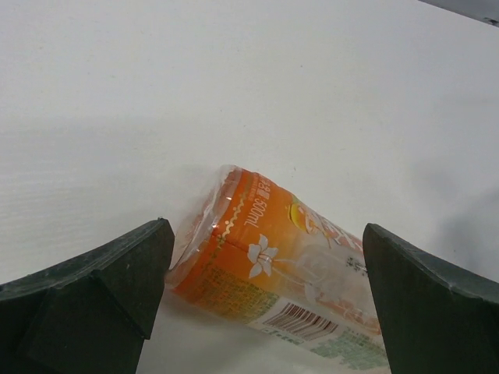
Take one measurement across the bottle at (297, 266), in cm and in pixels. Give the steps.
Physical size ≈ 6.6 cm
Edges: (269, 333), (319, 215)
Apparent size = √((319 - 269)² + (333 - 215)²) = 128 px
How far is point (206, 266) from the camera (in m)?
0.144
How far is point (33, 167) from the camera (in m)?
0.162
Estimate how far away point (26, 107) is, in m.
0.170
